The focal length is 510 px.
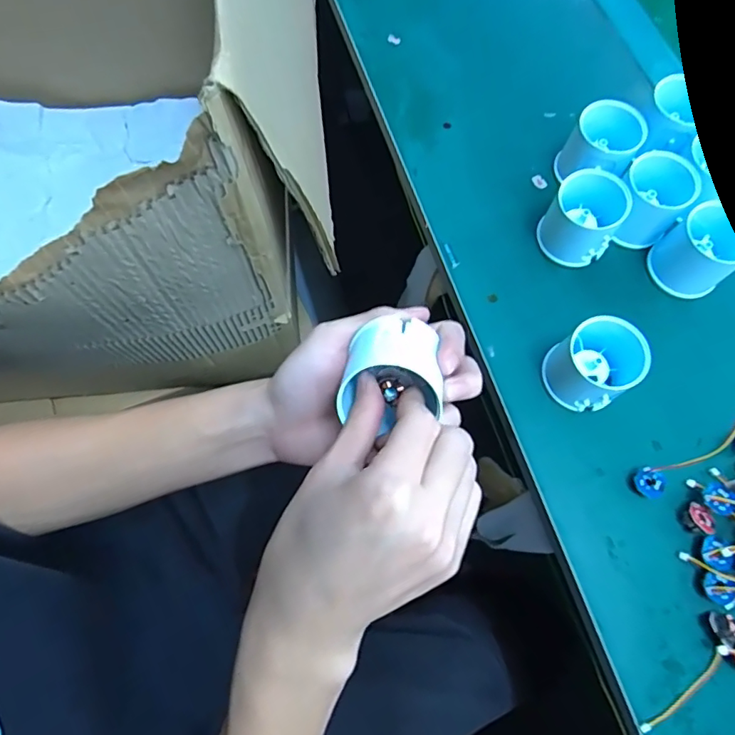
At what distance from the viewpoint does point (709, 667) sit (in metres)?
0.320

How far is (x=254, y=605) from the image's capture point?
23.1 cm

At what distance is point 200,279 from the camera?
396 millimetres

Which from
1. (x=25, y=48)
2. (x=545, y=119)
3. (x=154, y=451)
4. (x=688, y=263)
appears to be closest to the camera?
(x=154, y=451)

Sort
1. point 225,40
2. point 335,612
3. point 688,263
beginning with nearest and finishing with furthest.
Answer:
point 335,612 → point 225,40 → point 688,263

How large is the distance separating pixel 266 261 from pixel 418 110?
0.204 meters

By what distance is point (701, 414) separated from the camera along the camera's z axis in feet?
1.223

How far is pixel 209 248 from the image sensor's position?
366mm

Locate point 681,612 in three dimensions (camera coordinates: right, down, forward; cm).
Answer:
(20.5, 15.9, 33.2)

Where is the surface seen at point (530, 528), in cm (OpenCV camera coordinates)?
(16.1, 16.0, 50.5)

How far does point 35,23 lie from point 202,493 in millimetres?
638

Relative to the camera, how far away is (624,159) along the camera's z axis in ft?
1.281

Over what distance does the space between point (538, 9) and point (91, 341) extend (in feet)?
1.730

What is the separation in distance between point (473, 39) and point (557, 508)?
16.93 inches

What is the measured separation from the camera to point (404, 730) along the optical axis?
477 millimetres

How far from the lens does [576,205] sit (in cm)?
39.7

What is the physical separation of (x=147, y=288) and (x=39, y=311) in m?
0.081

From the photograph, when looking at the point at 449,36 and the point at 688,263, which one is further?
the point at 449,36

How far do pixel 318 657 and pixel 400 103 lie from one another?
43.7cm

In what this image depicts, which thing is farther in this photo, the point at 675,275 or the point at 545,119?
the point at 545,119

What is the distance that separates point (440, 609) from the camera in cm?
55.2

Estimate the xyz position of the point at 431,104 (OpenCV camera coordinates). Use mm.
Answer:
(58, -239, 464)

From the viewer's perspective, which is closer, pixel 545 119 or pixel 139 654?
pixel 139 654
